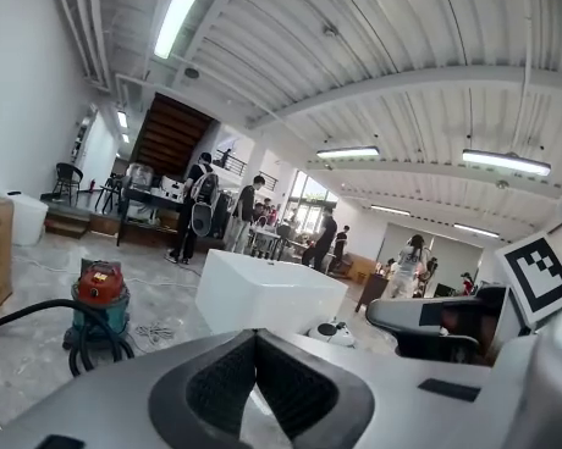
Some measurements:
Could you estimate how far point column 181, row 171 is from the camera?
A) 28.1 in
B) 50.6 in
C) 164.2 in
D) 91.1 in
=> C
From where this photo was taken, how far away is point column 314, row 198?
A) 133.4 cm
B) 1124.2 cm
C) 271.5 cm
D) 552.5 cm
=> D
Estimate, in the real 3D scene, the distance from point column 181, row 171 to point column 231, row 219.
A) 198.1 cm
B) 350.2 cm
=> A
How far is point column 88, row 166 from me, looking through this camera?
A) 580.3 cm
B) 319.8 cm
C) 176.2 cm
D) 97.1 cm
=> B
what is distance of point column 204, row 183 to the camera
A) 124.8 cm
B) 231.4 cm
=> B
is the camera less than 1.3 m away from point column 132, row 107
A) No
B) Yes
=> A
